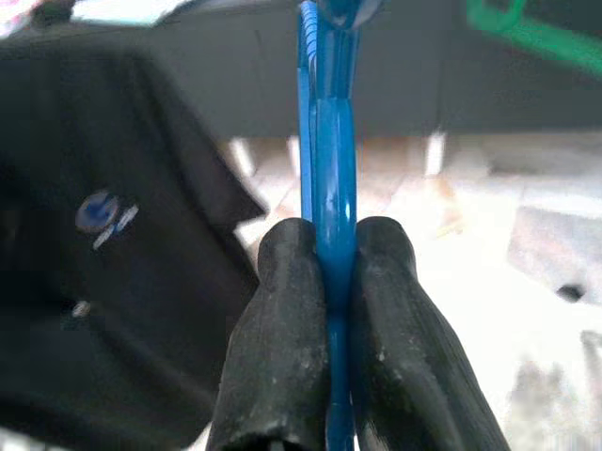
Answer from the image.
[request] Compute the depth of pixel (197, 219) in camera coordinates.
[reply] In camera coordinates, pixel (197, 219) has a depth of 41.4 centimetres.
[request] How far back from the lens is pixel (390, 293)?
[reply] The z-distance from the camera to pixel (390, 293) is 6.6 centimetres.
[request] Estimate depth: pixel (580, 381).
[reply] From the lens, pixel (580, 381) is about 68.2 centimetres away.
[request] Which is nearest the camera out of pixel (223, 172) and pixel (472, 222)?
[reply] Depth-wise, of pixel (223, 172) and pixel (472, 222), the nearer is pixel (223, 172).
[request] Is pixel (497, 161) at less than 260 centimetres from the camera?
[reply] Yes.
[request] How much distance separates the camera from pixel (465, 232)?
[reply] The distance from the camera to pixel (465, 232) is 94.3 centimetres.
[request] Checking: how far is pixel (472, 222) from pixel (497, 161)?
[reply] As the crow flies, pixel (472, 222) to pixel (497, 161) is 25.1 centimetres.
